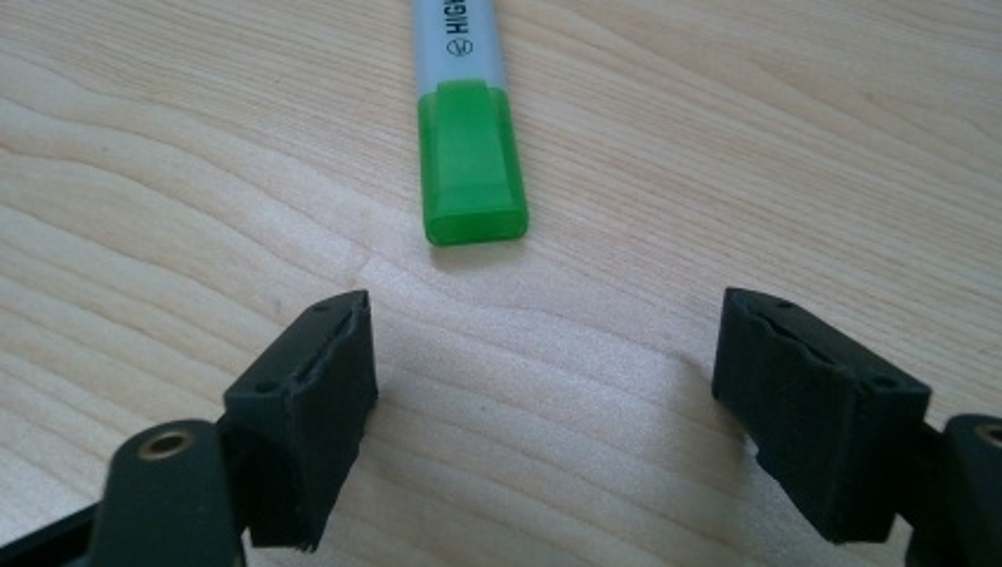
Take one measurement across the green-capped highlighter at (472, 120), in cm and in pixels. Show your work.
Real size ≈ 2.3 cm
Opposite edges: (418, 123), (510, 118)
Size in pixels = √((510 - 418)² + (123 - 118)²) = 92 px
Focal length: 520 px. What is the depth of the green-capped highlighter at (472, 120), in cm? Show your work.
Depth = focal length · real size / size in pixels = 520 · 2.3 / 92 = 13.0 cm
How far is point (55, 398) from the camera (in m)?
0.108
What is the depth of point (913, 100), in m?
0.153
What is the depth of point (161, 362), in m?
0.112
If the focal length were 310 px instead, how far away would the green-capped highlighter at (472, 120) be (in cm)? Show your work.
Depth = focal length · real size / size in pixels = 310 · 2.3 / 92 = 7.8 cm
